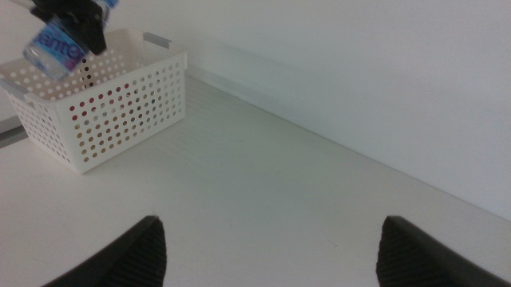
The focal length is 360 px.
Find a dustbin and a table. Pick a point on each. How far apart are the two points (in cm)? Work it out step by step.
Dustbin: pixel (104, 104), depth ≈ 56.1 cm
Table: pixel (263, 207), depth ≈ 54.7 cm
Offset across the image ≈ 29.2 cm
Depth offset = 56.1 - 54.7 = 1.4 cm
Total distance = sqrt(offset across the image^2 + depth offset^2) = sqrt(29.2^2 + 1.4^2) = 29.2 cm
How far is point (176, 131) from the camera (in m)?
0.700
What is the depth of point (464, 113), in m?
0.510
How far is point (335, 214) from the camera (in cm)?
54.0
